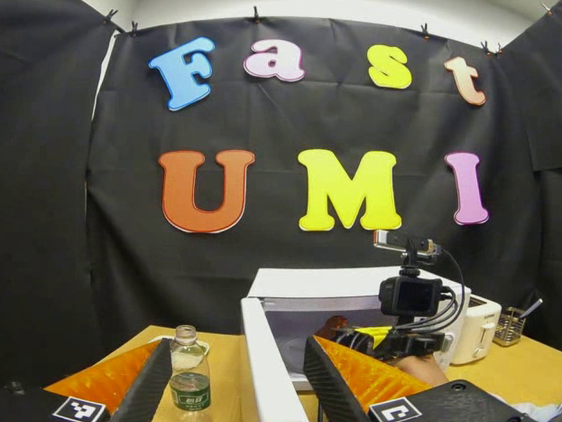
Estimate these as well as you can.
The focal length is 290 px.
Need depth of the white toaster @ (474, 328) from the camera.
45.0 centimeters from the camera.
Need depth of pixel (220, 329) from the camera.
77.8 centimeters from the camera.
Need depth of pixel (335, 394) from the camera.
9.2 centimeters from the camera.
